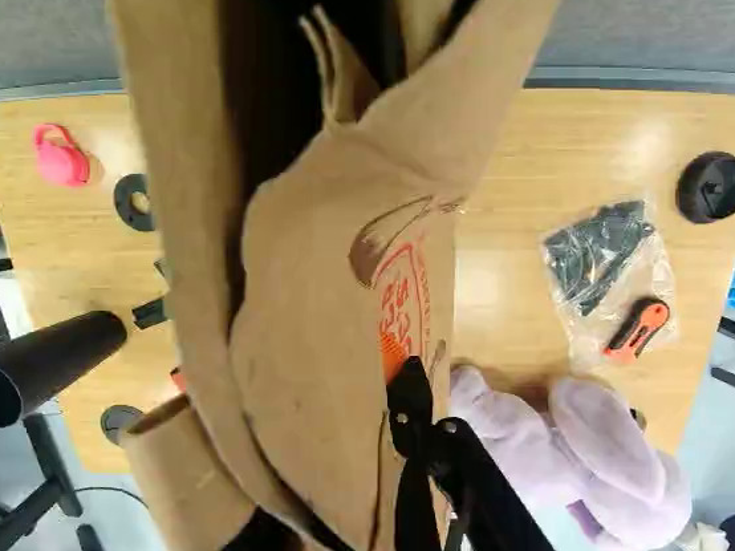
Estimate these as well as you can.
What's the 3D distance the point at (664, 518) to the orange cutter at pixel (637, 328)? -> about 23.6 centimeters
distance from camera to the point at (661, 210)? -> about 41.4 centimeters
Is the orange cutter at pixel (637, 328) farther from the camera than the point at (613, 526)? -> yes
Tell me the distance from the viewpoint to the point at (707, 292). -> about 43.8 centimeters
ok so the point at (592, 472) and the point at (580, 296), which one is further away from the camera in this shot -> the point at (580, 296)
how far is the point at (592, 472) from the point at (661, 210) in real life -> about 35.1 centimeters
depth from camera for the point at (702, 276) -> about 43.3 centimeters
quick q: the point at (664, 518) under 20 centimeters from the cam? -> no
